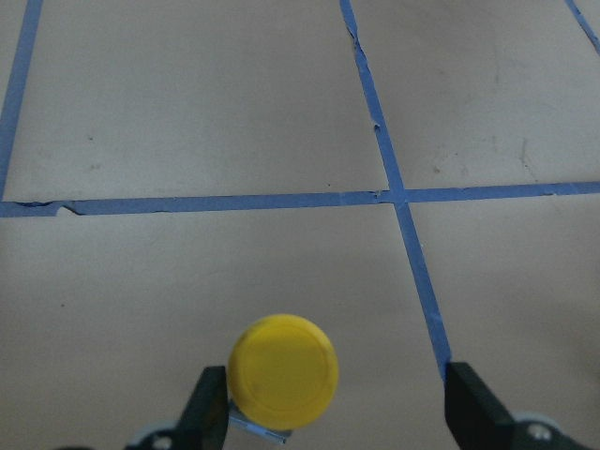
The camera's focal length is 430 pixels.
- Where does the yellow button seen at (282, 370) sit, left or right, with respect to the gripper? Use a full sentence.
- To reach the yellow button seen at (282, 370), the hand has to go left.
